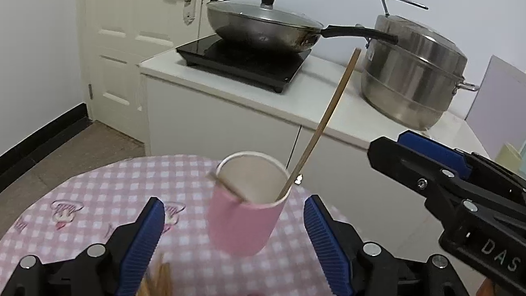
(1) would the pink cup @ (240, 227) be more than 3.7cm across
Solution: Yes
